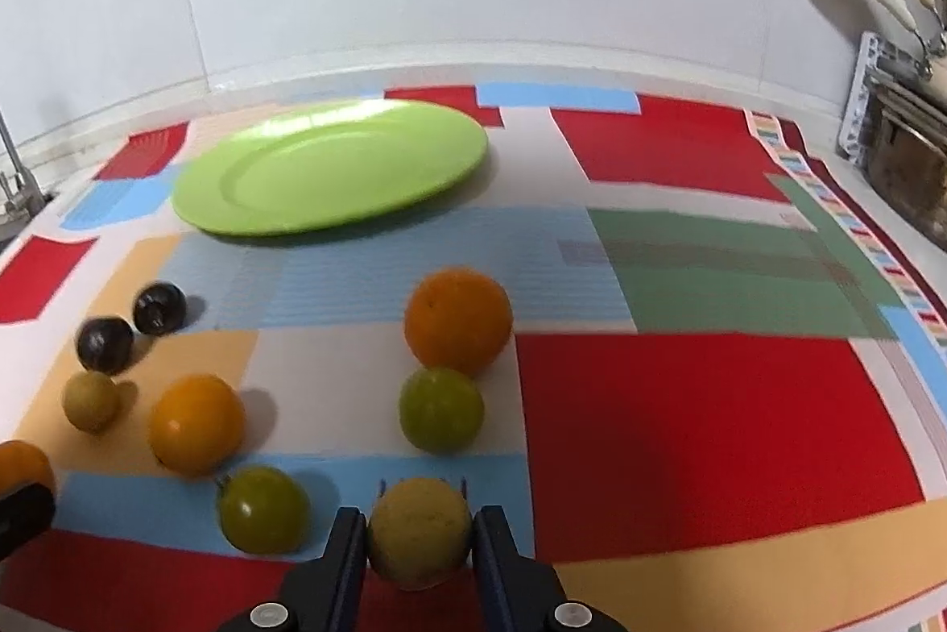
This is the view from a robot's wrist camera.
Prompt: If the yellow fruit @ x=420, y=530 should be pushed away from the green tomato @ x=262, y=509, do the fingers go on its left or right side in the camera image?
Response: left

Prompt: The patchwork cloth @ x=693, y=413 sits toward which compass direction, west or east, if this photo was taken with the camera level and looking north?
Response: east

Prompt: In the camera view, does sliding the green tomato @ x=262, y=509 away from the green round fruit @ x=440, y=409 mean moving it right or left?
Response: left

